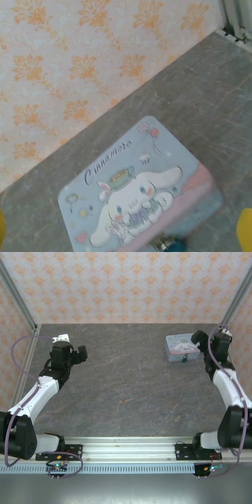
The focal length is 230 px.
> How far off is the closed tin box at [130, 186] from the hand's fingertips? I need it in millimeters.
181
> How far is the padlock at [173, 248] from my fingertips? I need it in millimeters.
201
